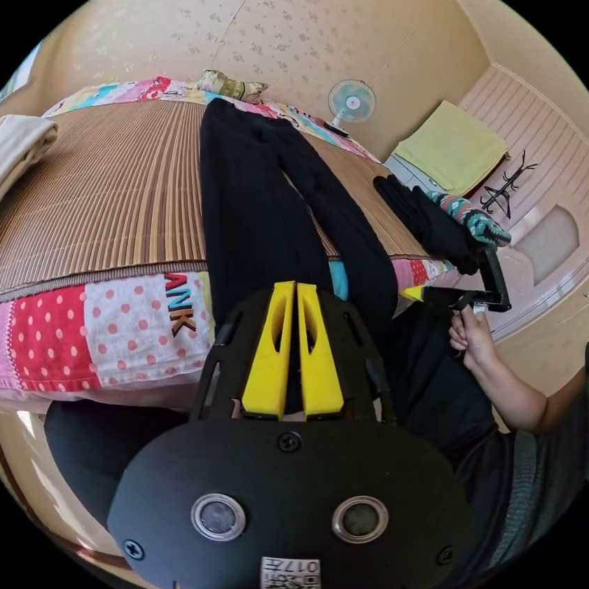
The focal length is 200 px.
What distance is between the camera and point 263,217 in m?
0.24

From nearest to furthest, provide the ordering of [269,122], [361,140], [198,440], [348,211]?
[198,440]
[348,211]
[269,122]
[361,140]

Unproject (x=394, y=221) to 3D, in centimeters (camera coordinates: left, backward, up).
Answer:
(-30.9, -54.0, 22.4)

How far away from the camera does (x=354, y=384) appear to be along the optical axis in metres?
0.07

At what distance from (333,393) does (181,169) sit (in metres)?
0.36

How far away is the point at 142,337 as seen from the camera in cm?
14.0

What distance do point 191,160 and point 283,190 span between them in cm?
18.2

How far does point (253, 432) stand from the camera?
49 millimetres

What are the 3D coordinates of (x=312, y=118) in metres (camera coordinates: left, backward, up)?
(-0.128, -1.141, 1.339)

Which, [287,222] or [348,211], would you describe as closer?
[287,222]

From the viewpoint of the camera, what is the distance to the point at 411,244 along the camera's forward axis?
0.50 meters

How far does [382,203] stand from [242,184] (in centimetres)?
51.9

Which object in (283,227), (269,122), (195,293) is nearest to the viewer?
(195,293)

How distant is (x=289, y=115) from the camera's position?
0.90 metres

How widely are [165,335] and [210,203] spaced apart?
0.17 m

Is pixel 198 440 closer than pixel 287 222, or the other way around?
pixel 198 440

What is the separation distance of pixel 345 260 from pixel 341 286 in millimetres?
43

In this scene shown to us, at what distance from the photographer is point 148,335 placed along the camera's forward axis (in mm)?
143

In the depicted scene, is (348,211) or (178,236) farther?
(348,211)

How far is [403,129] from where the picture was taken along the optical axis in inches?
57.13

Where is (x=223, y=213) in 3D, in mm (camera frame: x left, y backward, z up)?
(87, -219, 97)

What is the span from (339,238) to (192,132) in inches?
17.25

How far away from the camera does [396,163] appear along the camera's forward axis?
66.71 inches
